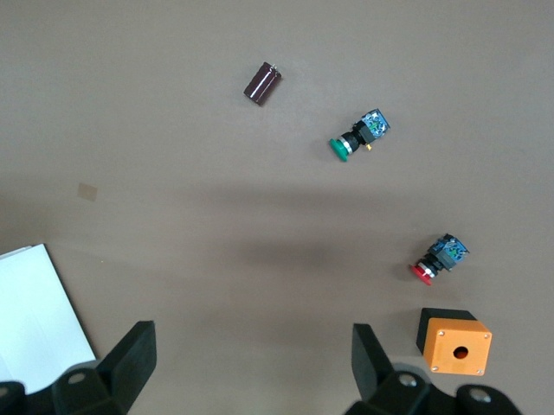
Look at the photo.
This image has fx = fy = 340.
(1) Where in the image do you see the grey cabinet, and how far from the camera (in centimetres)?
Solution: There isn't a grey cabinet in this view.
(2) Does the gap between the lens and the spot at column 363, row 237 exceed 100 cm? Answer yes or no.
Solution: no
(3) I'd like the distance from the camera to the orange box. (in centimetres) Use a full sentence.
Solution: The photo places the orange box at a depth of 47.5 cm.
